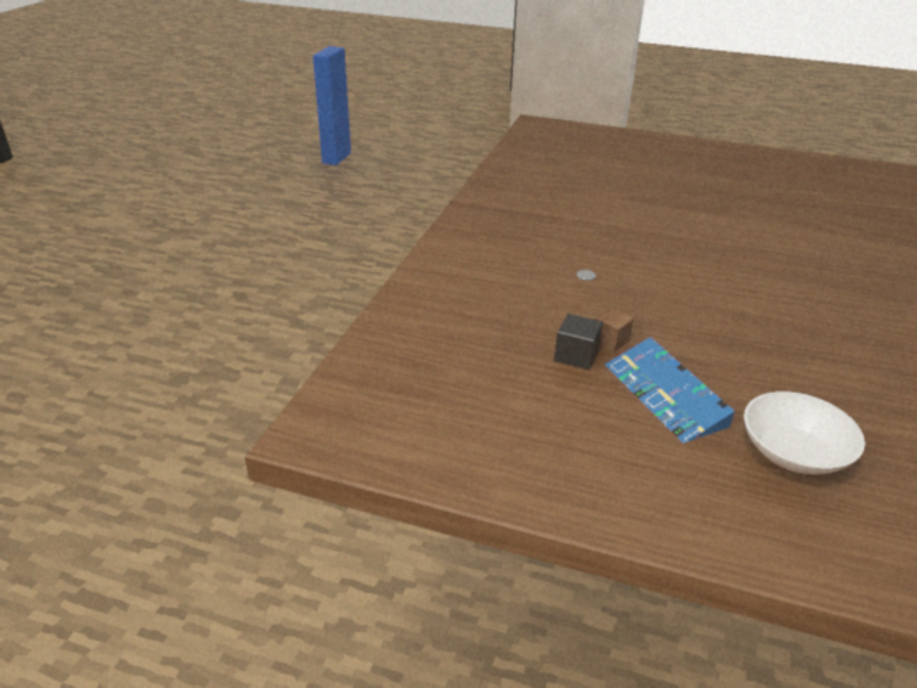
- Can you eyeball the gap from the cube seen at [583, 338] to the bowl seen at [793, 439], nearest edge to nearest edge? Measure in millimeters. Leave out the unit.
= 142
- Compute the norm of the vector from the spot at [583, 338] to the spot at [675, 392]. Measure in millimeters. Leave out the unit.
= 93
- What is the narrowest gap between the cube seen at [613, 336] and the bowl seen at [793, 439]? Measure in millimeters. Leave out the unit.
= 141
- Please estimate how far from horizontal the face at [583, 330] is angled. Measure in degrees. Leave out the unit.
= 2
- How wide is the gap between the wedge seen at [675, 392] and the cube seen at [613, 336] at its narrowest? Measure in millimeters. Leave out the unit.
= 13
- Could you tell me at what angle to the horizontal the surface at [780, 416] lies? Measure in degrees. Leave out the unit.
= 46
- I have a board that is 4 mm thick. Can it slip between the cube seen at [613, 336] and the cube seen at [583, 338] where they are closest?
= Yes.
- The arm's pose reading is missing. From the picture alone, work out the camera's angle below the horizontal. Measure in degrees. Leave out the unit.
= 35
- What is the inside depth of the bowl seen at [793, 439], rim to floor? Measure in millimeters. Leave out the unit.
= 22
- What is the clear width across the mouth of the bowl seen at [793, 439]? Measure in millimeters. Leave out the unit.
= 86
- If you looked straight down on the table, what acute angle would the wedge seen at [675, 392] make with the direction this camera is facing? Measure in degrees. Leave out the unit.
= 26
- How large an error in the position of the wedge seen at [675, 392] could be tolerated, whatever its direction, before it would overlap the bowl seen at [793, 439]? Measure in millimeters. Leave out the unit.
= 12
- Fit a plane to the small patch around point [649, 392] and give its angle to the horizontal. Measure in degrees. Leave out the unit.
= 21
